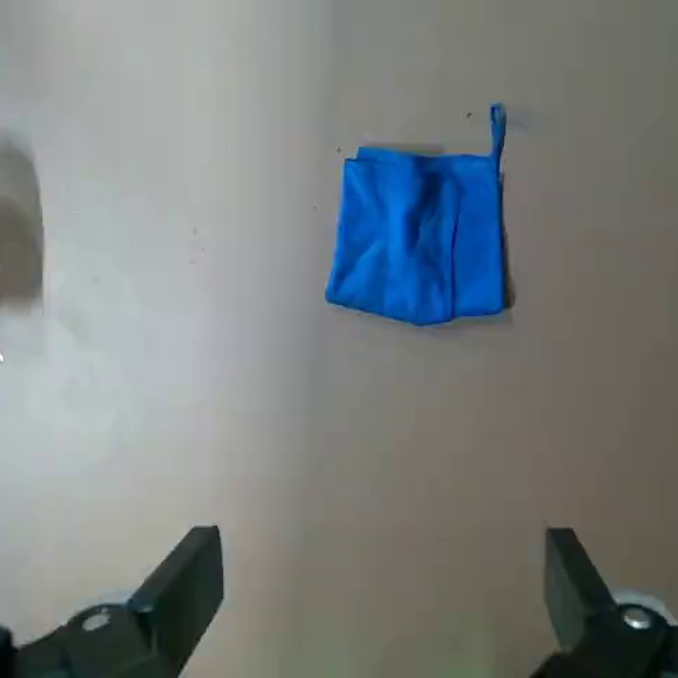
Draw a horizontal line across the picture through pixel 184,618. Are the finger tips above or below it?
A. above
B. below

A

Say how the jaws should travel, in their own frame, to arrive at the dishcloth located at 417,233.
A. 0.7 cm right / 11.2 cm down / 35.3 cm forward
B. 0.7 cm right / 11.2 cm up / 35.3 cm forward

B

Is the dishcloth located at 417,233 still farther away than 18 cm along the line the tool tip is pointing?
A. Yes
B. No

A

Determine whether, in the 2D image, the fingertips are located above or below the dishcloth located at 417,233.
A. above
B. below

B

